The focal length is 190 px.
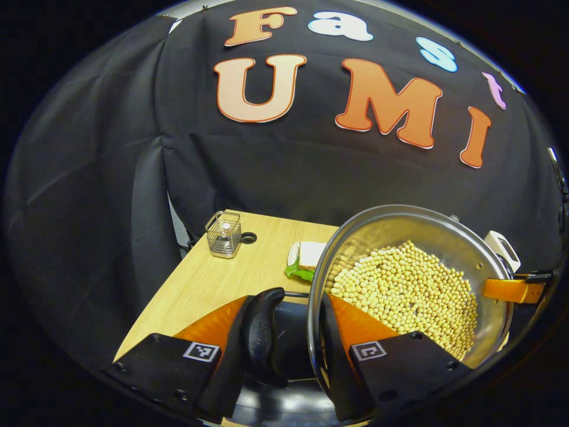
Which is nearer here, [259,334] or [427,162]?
[259,334]

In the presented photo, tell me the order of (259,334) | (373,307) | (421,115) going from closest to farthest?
(259,334) < (373,307) < (421,115)

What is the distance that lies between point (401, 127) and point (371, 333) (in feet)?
1.929

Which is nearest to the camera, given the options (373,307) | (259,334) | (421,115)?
(259,334)

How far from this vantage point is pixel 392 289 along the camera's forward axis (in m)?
0.167

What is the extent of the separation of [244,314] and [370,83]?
1.991 feet

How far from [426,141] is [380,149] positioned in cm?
16.6

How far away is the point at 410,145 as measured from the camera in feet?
1.490

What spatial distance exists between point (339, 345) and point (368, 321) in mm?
31

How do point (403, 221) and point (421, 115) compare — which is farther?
point (421, 115)

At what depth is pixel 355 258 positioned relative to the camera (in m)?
0.190

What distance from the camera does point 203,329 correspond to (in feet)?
0.260

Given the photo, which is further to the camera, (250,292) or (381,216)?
(250,292)

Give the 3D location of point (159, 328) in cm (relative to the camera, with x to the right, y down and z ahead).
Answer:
(-29.6, 30.8, 28.4)

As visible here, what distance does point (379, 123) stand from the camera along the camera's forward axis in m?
0.442

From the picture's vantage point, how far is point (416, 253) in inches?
7.86

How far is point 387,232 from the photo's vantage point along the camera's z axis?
7.89 inches

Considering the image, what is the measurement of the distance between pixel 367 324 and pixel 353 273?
9.8 cm

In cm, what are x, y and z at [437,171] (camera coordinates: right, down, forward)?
(51.9, -16.5, 46.5)

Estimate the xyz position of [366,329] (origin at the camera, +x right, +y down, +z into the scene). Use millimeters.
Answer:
(46, 73, 78)

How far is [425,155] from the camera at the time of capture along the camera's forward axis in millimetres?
452

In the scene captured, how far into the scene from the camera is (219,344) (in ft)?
0.220

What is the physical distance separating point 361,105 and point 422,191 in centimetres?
40.4
